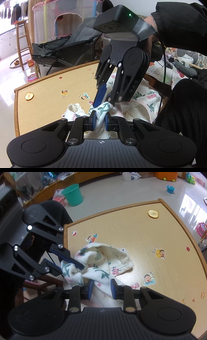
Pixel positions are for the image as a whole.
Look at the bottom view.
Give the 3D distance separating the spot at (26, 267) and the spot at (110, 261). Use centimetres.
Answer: Estimated: 15.7 cm.
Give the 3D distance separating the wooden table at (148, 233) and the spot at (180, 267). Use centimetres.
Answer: Estimated: 12.6 cm.
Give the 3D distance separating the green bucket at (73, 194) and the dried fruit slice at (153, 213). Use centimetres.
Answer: Estimated: 101.8 cm.
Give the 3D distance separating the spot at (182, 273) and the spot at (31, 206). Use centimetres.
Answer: Estimated: 35.5 cm.
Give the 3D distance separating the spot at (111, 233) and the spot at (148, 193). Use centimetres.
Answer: Estimated: 125.9 cm.
